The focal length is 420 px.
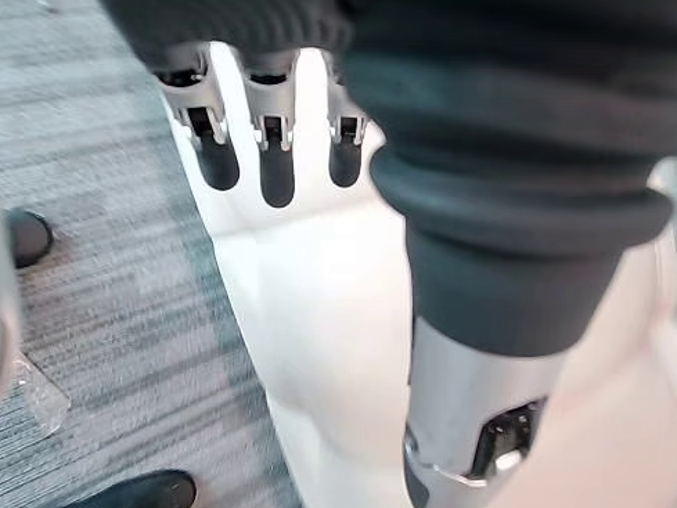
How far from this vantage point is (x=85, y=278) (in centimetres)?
56.0

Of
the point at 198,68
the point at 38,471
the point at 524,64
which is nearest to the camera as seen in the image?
the point at 524,64

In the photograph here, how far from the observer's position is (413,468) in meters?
0.08

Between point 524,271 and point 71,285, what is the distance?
2.051 ft

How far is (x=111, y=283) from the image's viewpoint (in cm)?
57.0

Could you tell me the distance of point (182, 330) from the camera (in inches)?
23.37

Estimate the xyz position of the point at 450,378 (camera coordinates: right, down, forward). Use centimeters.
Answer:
(1.7, 1.9, 6.4)

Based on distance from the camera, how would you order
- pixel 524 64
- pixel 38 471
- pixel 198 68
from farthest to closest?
pixel 38 471
pixel 198 68
pixel 524 64

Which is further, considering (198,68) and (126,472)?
(126,472)

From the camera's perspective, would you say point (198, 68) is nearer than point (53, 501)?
Yes

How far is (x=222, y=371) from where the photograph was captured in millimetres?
605

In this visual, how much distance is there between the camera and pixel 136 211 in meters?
0.59

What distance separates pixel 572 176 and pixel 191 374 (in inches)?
24.24

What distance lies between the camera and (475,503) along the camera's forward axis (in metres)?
0.08

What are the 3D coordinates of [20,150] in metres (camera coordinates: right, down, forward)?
(-0.412, -0.133, 0.558)

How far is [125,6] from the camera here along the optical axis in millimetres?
64

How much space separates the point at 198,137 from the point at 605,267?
0.14 m

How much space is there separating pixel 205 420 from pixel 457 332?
24.08 inches

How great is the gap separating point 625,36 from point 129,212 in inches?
24.93

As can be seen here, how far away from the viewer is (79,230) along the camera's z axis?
0.57m

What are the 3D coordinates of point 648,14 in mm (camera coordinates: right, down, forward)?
(31, -24, 42)

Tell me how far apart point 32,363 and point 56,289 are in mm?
94

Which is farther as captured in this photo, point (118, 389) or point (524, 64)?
point (118, 389)
